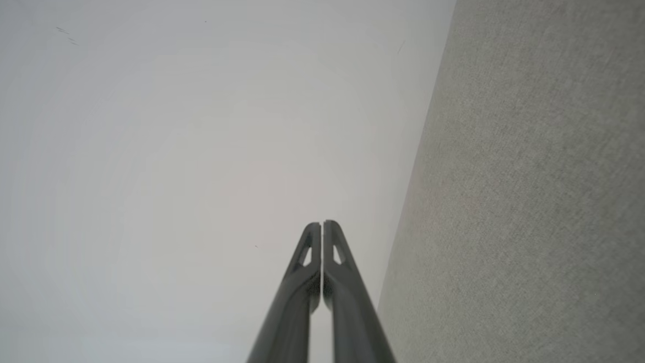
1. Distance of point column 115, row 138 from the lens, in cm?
~48.2cm.
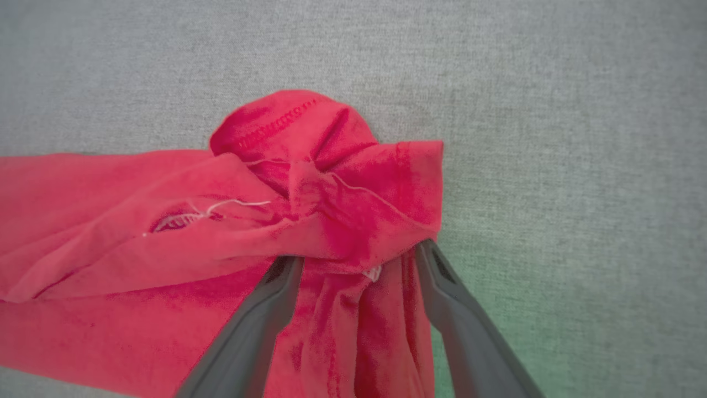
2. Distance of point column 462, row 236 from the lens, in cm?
~11.5cm.
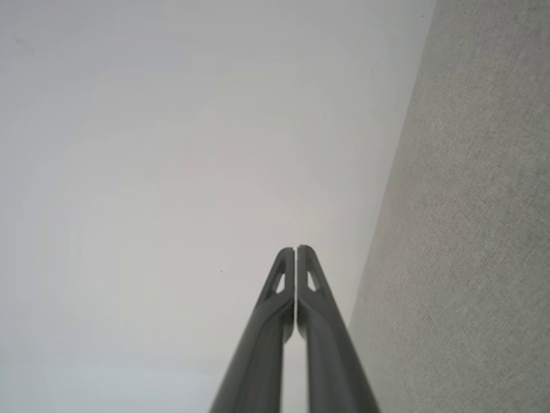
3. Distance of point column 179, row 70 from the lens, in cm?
~45.2cm.
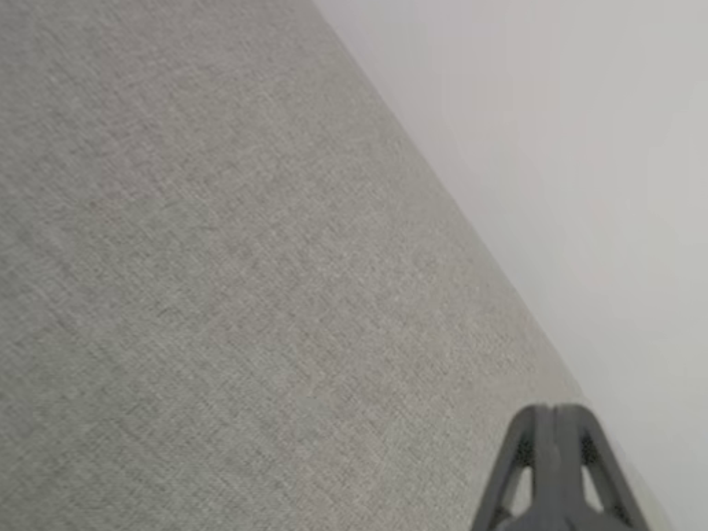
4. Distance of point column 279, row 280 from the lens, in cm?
~27.7cm.
